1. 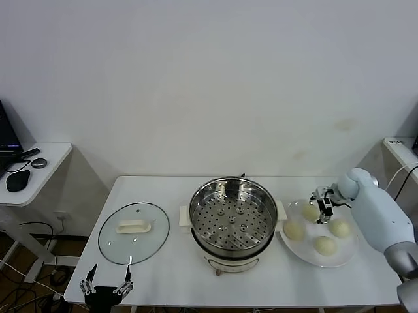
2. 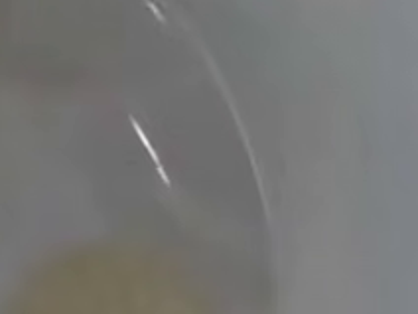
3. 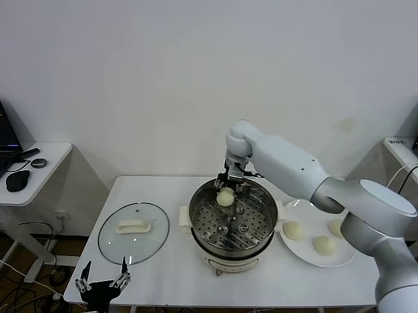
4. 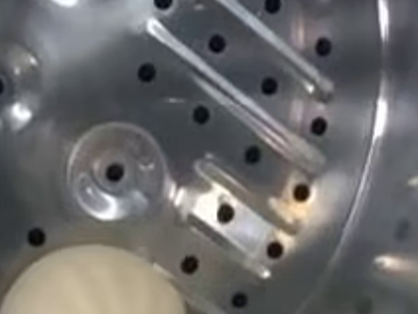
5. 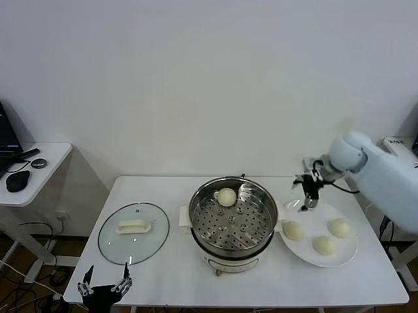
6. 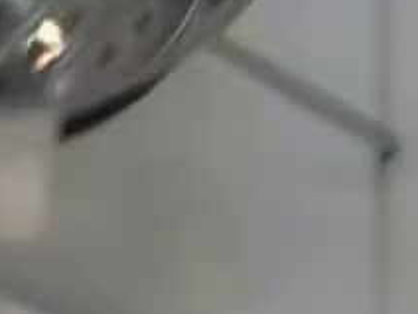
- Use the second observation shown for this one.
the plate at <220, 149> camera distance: 25.4 cm.
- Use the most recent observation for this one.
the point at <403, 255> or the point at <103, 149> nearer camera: The point at <103, 149>.
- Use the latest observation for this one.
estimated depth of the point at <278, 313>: 47.4 cm.
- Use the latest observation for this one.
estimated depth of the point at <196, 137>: 47.3 cm.
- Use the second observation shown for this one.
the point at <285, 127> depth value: 28.4 cm.
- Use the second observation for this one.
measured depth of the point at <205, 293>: 25.0 cm.
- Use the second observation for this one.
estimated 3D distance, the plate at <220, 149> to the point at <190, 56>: 3.7 cm.
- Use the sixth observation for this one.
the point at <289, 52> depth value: 52.1 cm.
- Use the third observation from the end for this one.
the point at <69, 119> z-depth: 21.7 cm.
